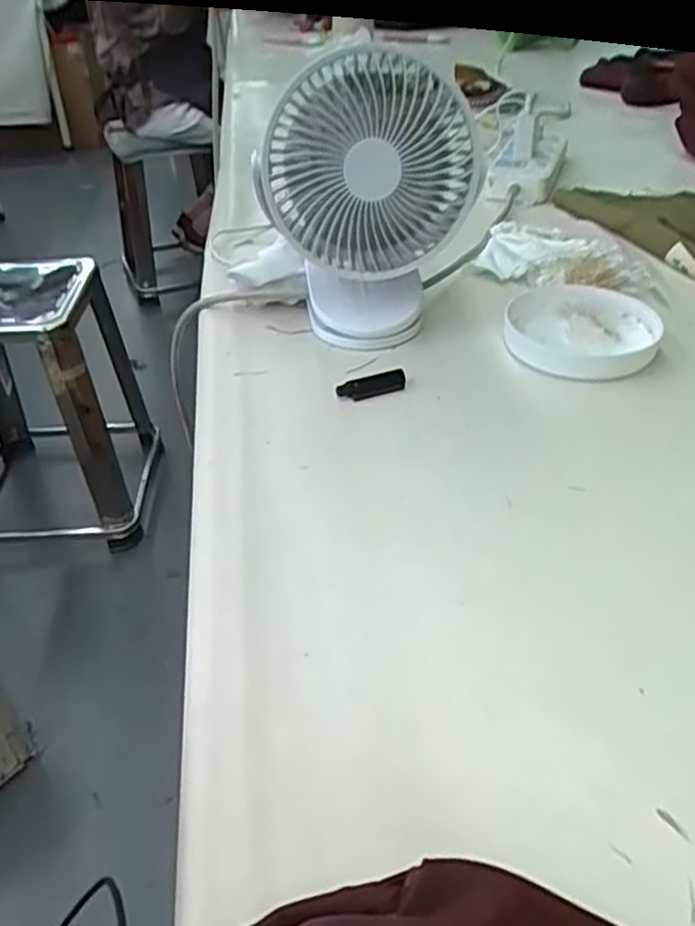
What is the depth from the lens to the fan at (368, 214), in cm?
55.4
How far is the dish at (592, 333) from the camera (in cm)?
56.5
